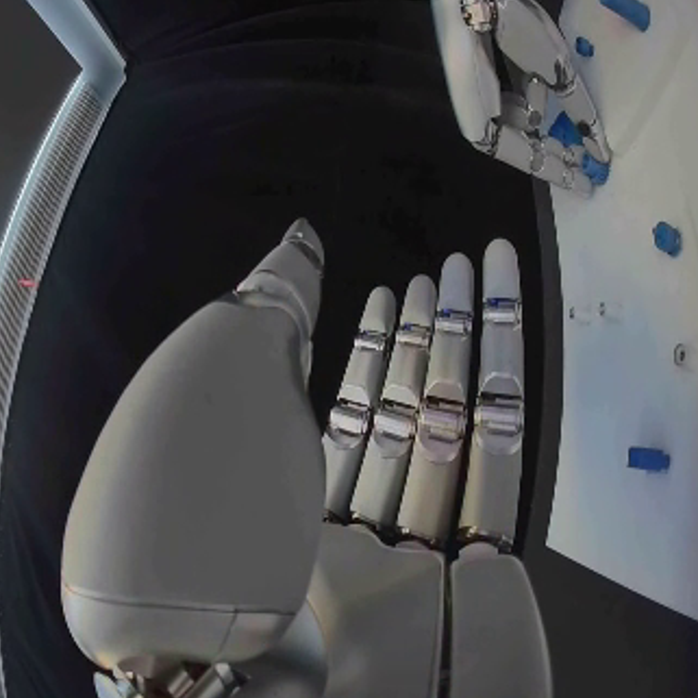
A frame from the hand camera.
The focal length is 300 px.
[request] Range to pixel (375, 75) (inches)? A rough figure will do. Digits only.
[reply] 29
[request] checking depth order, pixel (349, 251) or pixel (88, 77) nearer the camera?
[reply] pixel (349, 251)
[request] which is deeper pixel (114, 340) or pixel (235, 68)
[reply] pixel (235, 68)
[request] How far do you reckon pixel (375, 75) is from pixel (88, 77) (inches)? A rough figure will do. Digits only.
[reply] 52
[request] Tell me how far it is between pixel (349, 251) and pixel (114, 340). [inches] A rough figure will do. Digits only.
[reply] 27
